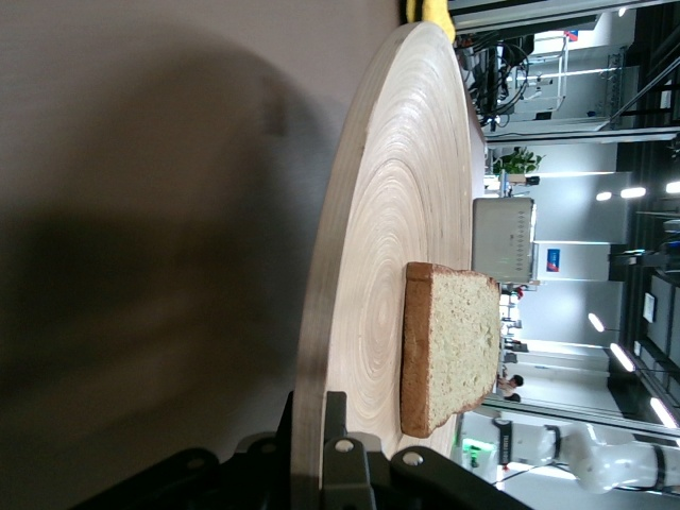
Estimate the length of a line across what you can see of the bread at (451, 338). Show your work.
Actual size ≈ 10.0 cm
Opposite edges: (448, 419), (454, 270)
Apparent size = √((454 − 448)² + (419 − 270)²) = 149 px
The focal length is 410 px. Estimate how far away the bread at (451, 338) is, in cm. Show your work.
Depth = focal length × actual size / apparent size = 410 × 10.0 / 149 = 27.5 cm
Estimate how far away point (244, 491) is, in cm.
9.2
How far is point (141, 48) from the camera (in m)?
0.140
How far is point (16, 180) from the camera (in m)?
0.106
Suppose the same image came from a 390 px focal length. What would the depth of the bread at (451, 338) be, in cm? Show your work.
Depth = focal length × actual size / apparent size = 390 × 10.0 / 149 = 26.2 cm
